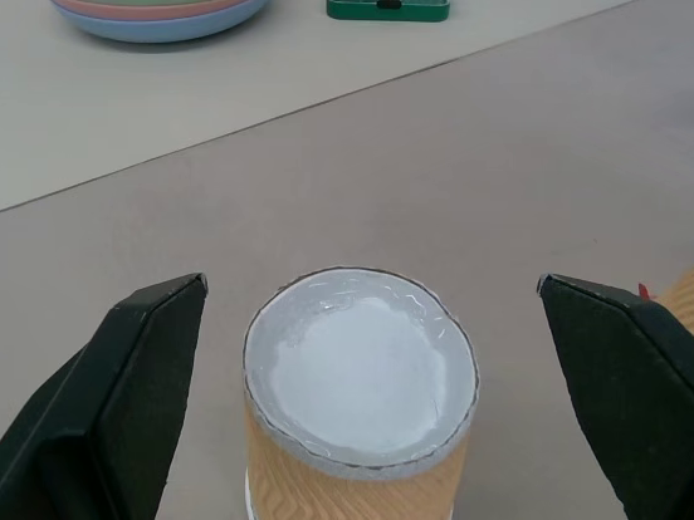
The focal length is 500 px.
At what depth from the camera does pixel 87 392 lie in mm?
61

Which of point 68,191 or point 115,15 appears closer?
point 68,191

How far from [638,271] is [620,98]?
17.4 cm

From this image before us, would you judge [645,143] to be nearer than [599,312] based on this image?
No

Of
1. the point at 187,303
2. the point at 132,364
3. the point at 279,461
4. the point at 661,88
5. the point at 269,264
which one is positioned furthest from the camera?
the point at 661,88

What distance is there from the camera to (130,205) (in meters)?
0.265

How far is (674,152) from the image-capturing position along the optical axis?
0.305m

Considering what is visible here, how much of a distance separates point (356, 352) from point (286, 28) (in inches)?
15.21

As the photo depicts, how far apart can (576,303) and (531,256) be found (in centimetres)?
15.8

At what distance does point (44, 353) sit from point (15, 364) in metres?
0.011

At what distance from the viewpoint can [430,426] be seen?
0.350 feet

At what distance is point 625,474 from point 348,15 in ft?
1.450

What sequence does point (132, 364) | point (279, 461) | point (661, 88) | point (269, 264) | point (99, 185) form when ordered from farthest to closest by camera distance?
point (661, 88)
point (99, 185)
point (269, 264)
point (279, 461)
point (132, 364)

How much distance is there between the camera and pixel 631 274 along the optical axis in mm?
234

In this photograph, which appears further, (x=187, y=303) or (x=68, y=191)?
(x=68, y=191)

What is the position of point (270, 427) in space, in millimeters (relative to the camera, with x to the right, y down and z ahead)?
(-17, 38, 110)

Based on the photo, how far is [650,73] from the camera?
377mm

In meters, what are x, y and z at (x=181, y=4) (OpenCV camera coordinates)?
(-0.123, -0.191, 0.363)

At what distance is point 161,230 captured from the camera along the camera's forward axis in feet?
0.822

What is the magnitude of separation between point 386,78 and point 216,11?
0.142 m

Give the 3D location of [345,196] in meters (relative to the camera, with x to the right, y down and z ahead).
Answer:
(-0.001, -0.035, 0.272)

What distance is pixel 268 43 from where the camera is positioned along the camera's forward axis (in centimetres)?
40.4

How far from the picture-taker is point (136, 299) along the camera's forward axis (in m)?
0.080
